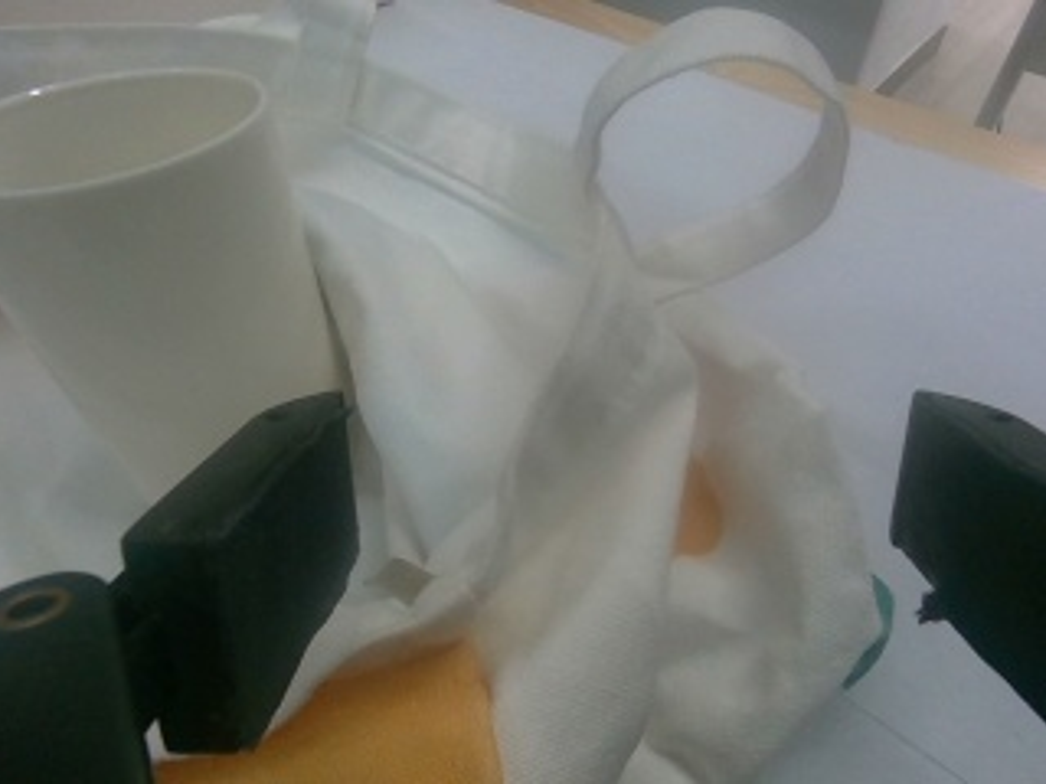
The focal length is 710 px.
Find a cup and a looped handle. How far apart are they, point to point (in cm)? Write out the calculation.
Cup: pixel (102, 187), depth: about 12.6 cm
Looped handle: pixel (714, 249), depth: about 23.2 cm
Gap across the image: about 13.2 cm
Depth gap = 23.2 - 12.6 = 10.6 cm
Total distance = sqrt(gap across the image^2 + depth gap^2) = sqrt(13.2^2 + 10.6^2) = 16.9 cm
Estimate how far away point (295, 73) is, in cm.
26.5
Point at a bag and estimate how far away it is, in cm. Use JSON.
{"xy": [508, 276], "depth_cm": 25.4}
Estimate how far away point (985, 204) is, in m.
0.343
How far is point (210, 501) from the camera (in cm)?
6.9
